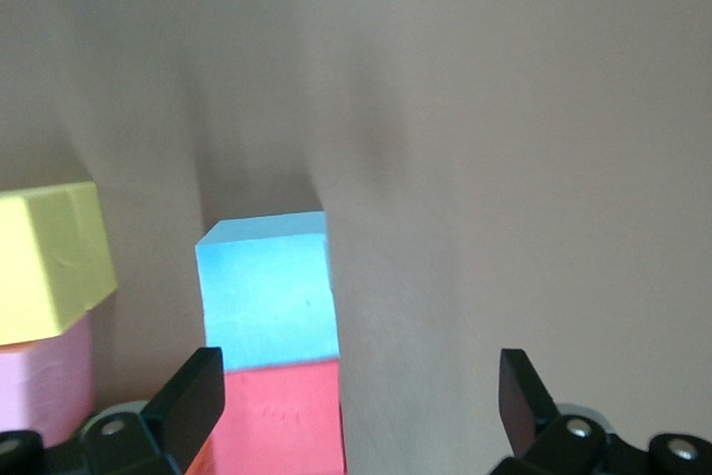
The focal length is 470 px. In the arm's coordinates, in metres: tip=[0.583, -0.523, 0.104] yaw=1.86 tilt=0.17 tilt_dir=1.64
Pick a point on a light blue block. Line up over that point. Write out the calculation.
Light blue block: pixel (270, 316)
Where the gripper would land: (341, 278)
Offset right in the image ~ -0.035 m
Offset up in the image ~ 0.005 m (measured in the arm's xy plane; from this camera angle, the point appears below the landing spot)
Image right, in the arm's axes = (cos(yaw), sin(yaw)) = (cos(1.86), sin(1.86)) = (-0.285, 0.958)
Image up, in the arm's axes = (-sin(yaw), cos(yaw)) = (-0.958, -0.285)
Move = offset right * image right + offset up * image up = -0.035 * (-0.285, 0.958) + 0.005 * (-0.958, -0.285) = (0.005, -0.035) m
Target = tip + move = (0.583, -0.523) + (0.005, -0.035) = (0.588, -0.558) m
Length of the move = sqrt(0.005**2 + (-0.035)**2) = 0.035 m
Lined up before moving (within 0.02 m)? 0.035 >= 0.02, so no
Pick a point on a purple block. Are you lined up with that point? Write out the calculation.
Purple block: pixel (46, 385)
Where the gripper would land: (341, 278)
Offset right in the image ~ -0.141 m
Offset up in the image ~ -0.030 m
Image right, in the arm's axes = (cos(yaw), sin(yaw)) = (cos(1.86), sin(1.86)) = (-0.285, 0.958)
Image up, in the arm's axes = (-sin(yaw), cos(yaw)) = (-0.958, -0.285)
Move = offset right * image right + offset up * image up = -0.141 * (-0.285, 0.958) + (-0.030) * (-0.958, -0.285) = (0.069, -0.127) m
Target = tip + move = (0.583, -0.523) + (0.069, -0.127) = (0.652, -0.650) m
Length of the move = sqrt(0.069**2 + (-0.127)**2) = 0.145 m
Lined up (within 0.02 m)? 0.145 >= 0.02, so no
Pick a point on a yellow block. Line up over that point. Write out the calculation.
Yellow block: pixel (57, 274)
Where the gripper would land: (341, 278)
Offset right in the image ~ -0.127 m
Offset up in the image ~ 0.026 m
Image right, in the arm's axes = (cos(yaw), sin(yaw)) = (cos(1.86), sin(1.86)) = (-0.285, 0.958)
Image up, in the arm's axes = (-sin(yaw), cos(yaw)) = (-0.958, -0.285)
Move = offset right * image right + offset up * image up = -0.127 * (-0.285, 0.958) + 0.026 * (-0.958, -0.285) = (0.011, -0.129) m
Target = tip + move = (0.583, -0.523) + (0.011, -0.129) = (0.594, -0.652) m
Length of the move = sqrt(0.011**2 + (-0.129)**2) = 0.129 m
Lined up before moving (within 0.02 m)? 0.129 >= 0.02, so no
